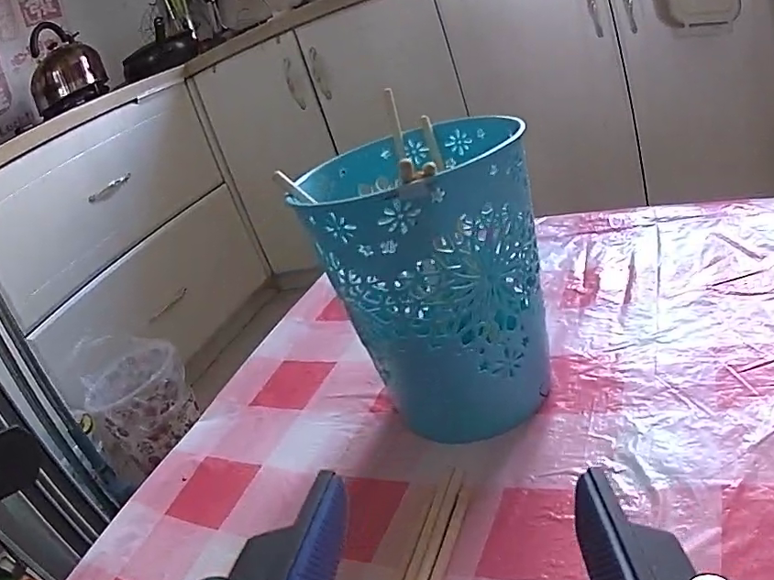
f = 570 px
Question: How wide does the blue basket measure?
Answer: approximately 10 cm

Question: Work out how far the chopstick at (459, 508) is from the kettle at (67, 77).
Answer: approximately 162 cm

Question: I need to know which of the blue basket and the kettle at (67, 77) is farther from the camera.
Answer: the kettle

